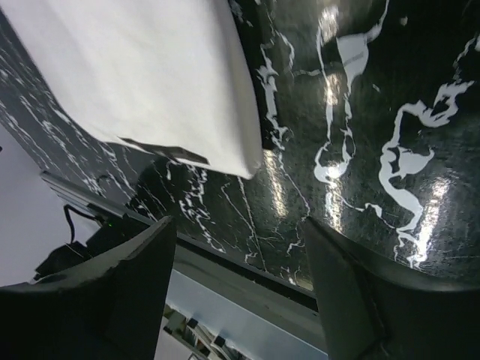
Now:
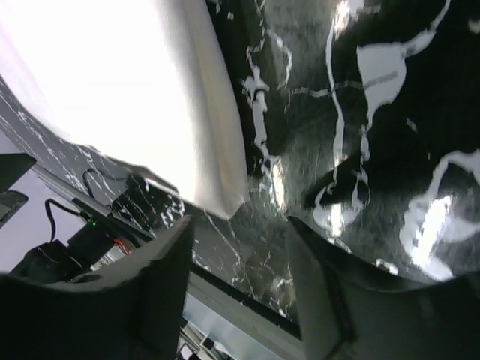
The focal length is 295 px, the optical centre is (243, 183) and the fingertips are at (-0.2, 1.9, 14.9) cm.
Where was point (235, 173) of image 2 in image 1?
[252, 138]
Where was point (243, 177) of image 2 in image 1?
[258, 143]
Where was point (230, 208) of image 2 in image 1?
[250, 168]
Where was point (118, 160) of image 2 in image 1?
[152, 145]
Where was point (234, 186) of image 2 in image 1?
[251, 151]
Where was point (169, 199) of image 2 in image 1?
[189, 184]
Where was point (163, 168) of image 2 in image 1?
[195, 144]
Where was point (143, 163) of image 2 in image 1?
[176, 144]
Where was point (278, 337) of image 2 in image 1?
[288, 310]
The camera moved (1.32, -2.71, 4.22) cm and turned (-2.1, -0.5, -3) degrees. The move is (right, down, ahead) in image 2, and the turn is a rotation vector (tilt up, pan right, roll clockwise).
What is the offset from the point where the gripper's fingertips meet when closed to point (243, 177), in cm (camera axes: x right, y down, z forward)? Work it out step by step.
Match in image 1: (258, 143)
Lens distortion: small
Without the rotation = (258, 143) rotated by (2.1, 0.5, 3) degrees = (263, 133)
Shift in y = 133 - 177 = -44 px
Pixels from centre = 133 - 183 = -50 px
Depth = (focal length × move down - pixels from centre × move ahead) / shift = (295 × (-2.71) - (-50) × 4.22) / (-44) = (-799.45 - (-211)) / (-44) = -588.45 / (-44) = 13.4 cm
Right of the camera = (x - centre x) × depth / focal length = (243 - 243) × 13.4 / 295 = 0.0 cm
Down from the camera = (y - centre y) × depth / focal length = (177 - 183) × 13.4 / 295 = -0.3 cm
From the fingertips = (right, down, depth) - fingertips = (0.0, -0.3, 13.4) - (-0.2, 1.9, 14.9) = (0.2, -2.2, -1.5) cm
Is that point where the fingertips would close? no
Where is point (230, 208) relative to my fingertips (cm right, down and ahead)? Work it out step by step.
Match in image 1: (250, 168)
Lens distortion: small
Without the rotation = (250, 168) rotated by (2.1, 0.5, 3) degrees = (254, 158)
Shift in y = 158 - 208 = -50 px
Pixels from centre = 158 - 183 = -25 px
Depth = (focal length × move down - pixels from centre × move ahead) / shift = (295 × (-2.71) - (-25) × 4.22) / (-50) = (-799.45 - (-105.5)) / (-50) = -693.95 / (-50) = 13.9 cm
Right of the camera = (x - centre x) × depth / focal length = (230 - 243) × 13.9 / 295 = -0.6 cm
Down from the camera = (y - centre y) × depth / focal length = (208 - 183) × 13.9 / 295 = 1.2 cm
From the fingertips = (right, down, depth) - fingertips = (-0.6, 1.2, 13.9) - (-0.2, 1.9, 14.9) = (-0.4, -0.7, -1.0) cm
Is that point where the fingertips would close? maybe
